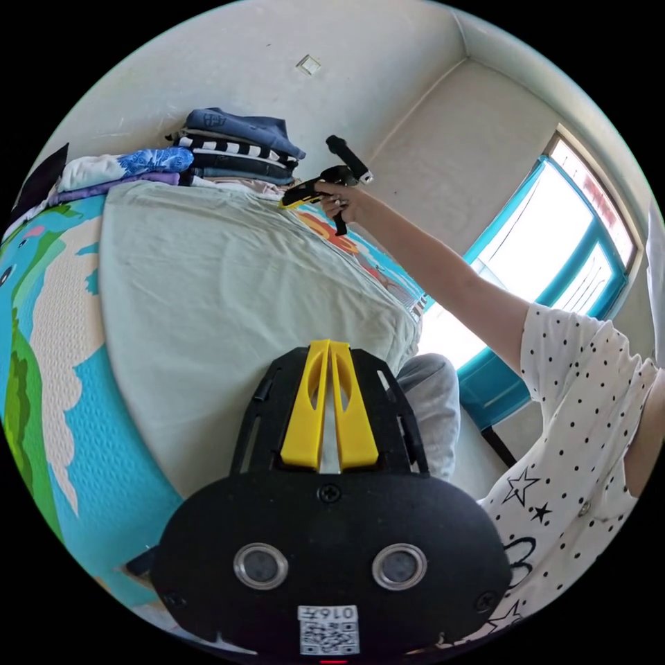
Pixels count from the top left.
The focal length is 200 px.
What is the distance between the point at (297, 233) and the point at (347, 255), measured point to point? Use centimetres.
15.5
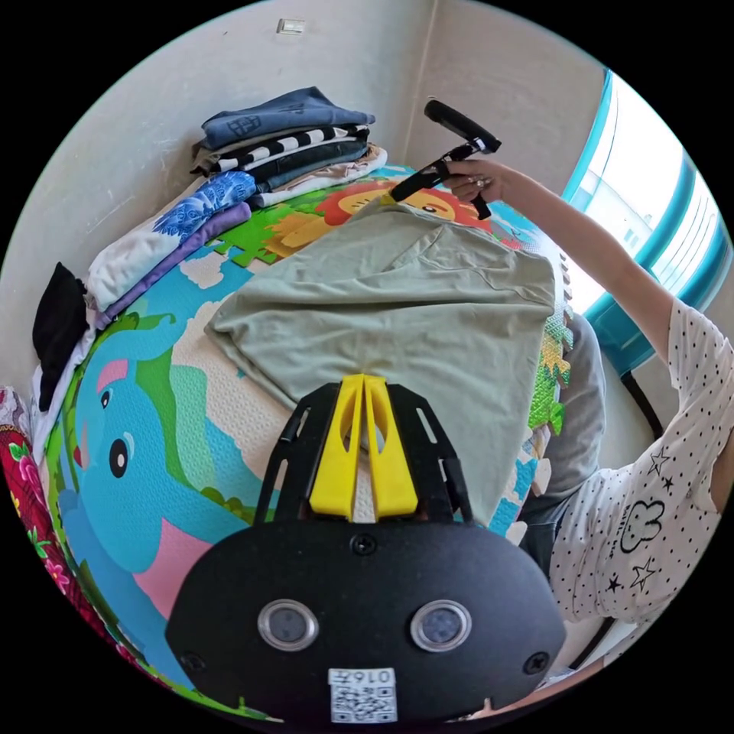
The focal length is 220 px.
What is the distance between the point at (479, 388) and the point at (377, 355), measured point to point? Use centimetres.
13.9
